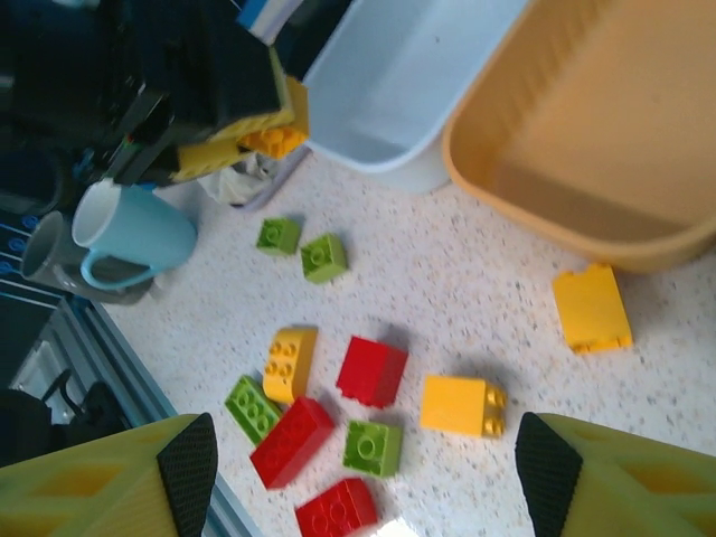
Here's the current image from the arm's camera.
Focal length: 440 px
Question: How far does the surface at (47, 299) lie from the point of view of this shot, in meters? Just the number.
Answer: 0.649

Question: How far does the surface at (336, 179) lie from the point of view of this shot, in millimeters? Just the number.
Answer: 418

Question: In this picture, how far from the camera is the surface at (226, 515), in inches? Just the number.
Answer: 14.2

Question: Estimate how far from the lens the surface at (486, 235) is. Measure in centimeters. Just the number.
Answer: 31.4

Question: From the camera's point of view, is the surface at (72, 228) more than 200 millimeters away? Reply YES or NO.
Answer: YES

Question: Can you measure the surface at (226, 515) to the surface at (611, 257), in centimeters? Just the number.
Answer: 34.6

